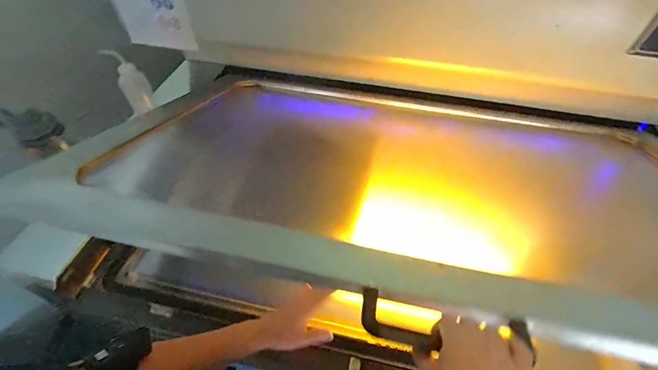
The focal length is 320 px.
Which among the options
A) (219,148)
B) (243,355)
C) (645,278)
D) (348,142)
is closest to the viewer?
(243,355)

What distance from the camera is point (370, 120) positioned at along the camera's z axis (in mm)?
1152

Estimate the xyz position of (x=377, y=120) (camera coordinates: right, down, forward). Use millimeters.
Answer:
(171, -230, 1148)

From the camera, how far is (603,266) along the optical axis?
4.874ft

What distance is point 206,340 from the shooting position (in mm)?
512

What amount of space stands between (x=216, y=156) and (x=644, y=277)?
177.5 cm

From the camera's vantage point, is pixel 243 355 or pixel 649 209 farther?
pixel 649 209

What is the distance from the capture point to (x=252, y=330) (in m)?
0.535

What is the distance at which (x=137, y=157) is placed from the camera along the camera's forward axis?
87.4 cm

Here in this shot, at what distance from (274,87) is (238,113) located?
6.13 inches

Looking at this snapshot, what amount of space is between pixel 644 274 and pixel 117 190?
6.488 ft

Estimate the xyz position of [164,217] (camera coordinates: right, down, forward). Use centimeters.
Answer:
(-51.2, 10.0, 100.5)

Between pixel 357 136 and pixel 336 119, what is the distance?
9.9cm

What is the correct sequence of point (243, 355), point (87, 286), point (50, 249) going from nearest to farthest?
point (243, 355) < point (87, 286) < point (50, 249)

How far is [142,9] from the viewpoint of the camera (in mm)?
870

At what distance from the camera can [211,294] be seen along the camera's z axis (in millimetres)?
718

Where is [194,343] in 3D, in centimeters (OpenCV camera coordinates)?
(-20.9, 24.5, 50.2)

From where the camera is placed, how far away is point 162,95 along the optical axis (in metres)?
1.201

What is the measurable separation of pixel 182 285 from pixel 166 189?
1.202 ft

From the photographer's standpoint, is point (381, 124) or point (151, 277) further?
point (381, 124)

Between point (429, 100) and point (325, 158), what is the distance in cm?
42.0

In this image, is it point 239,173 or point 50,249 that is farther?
point 239,173

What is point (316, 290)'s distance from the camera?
571mm
